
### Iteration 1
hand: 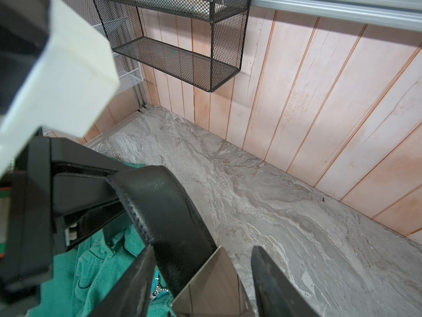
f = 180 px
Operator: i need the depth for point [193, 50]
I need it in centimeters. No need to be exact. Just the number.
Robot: 47
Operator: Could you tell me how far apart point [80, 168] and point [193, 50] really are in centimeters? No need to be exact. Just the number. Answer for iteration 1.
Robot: 46
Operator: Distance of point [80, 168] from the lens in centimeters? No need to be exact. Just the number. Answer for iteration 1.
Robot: 10

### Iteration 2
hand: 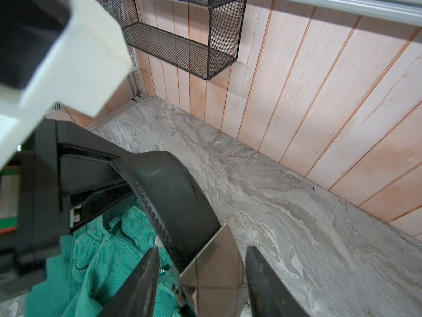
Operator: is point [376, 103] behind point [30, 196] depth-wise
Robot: yep
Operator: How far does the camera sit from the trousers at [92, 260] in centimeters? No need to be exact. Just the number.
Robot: 34
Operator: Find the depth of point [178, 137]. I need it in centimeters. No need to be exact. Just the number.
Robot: 59
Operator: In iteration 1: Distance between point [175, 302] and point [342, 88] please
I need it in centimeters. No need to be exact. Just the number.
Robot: 43
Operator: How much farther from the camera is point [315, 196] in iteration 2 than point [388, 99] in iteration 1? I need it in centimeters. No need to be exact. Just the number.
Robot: 16

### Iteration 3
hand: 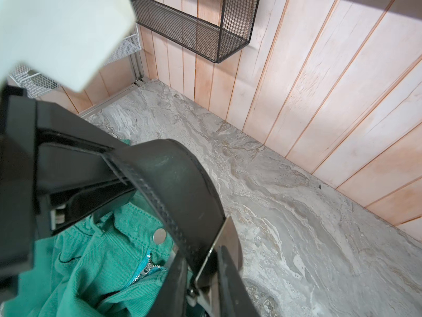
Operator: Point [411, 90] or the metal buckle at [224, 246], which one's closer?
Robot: metal buckle at [224, 246]
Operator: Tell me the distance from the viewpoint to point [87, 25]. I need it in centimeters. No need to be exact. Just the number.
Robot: 4
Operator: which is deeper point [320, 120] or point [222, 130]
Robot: point [222, 130]
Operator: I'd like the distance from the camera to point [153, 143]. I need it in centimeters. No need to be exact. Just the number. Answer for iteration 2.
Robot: 57
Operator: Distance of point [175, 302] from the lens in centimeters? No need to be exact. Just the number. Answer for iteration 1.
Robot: 8
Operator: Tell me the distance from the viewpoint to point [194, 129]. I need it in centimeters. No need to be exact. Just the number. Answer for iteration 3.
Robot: 56
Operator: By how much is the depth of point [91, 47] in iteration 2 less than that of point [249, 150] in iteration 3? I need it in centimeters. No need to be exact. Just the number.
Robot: 48
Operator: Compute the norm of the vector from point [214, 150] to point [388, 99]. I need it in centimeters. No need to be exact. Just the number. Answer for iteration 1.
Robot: 41
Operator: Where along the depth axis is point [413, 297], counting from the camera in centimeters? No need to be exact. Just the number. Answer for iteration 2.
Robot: 36
